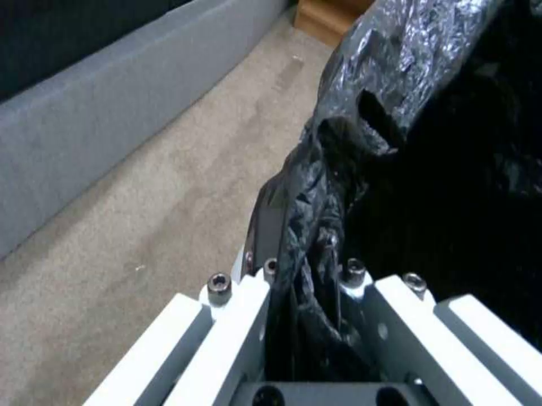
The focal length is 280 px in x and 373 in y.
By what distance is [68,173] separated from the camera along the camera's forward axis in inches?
18.34

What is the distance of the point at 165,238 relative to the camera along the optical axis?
1.693 ft

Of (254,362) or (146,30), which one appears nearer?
(254,362)

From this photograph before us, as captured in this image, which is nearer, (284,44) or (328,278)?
(328,278)

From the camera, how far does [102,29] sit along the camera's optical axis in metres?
0.443

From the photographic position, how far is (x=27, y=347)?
38.1cm

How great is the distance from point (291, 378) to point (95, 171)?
0.550m

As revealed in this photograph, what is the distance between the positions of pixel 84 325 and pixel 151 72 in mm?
365

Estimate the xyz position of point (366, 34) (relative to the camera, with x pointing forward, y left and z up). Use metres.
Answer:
(0.116, -0.040, 0.053)

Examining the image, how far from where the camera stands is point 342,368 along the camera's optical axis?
0.300ft

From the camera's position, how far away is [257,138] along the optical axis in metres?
0.723

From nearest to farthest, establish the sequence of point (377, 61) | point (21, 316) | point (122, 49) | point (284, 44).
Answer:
point (377, 61)
point (21, 316)
point (122, 49)
point (284, 44)

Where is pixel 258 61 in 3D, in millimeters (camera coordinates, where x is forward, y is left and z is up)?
(927, 44, 356)

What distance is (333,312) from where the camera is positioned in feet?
0.305

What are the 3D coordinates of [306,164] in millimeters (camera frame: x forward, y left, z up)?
(108, -14, 11)

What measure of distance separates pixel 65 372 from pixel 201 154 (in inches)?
15.60

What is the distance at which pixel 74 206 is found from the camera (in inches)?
19.75

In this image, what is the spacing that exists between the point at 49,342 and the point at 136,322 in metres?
0.113

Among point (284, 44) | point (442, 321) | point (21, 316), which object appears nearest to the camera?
point (442, 321)

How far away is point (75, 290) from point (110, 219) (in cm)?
11.3

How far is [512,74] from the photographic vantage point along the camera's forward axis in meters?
0.160

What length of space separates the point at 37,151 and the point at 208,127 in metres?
0.361

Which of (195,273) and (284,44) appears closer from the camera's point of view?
(195,273)
